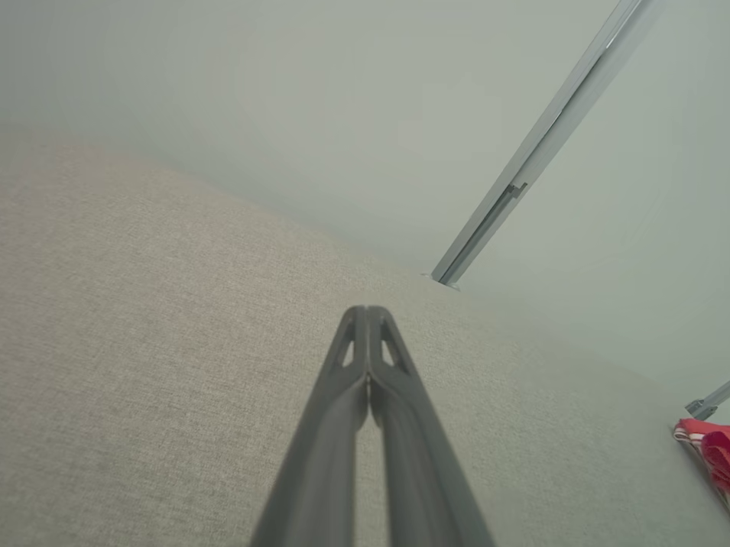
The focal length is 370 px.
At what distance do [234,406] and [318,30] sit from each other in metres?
0.599

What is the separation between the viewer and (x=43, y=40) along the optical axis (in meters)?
0.575

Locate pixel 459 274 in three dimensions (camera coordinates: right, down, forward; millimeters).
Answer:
(218, 2, 860)

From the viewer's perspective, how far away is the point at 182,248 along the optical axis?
1.011ft

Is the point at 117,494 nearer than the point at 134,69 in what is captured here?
Yes

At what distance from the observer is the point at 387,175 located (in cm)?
72.4

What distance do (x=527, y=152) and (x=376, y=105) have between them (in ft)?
0.996

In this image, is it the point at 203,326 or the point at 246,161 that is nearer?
the point at 203,326

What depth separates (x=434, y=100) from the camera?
66.1 cm

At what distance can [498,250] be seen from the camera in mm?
830

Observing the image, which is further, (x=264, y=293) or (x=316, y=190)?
(x=316, y=190)

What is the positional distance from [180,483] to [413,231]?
26.36 inches

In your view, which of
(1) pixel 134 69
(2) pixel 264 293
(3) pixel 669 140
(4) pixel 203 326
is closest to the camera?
(4) pixel 203 326

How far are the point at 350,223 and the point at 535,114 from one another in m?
0.400

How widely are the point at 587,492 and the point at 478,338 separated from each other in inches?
6.93

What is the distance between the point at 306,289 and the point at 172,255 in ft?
0.368

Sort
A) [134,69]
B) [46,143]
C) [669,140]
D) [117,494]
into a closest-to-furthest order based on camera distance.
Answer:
[117,494] < [46,143] < [134,69] < [669,140]

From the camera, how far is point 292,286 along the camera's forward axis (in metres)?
0.336

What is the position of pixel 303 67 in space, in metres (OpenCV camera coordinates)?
(-0.101, -0.339, 0.623)

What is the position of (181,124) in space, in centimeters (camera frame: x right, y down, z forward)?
(-31.7, -25.9, 65.5)

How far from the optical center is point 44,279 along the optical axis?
22.8 centimetres

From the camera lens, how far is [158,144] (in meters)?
0.668

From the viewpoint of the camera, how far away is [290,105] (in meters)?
0.650
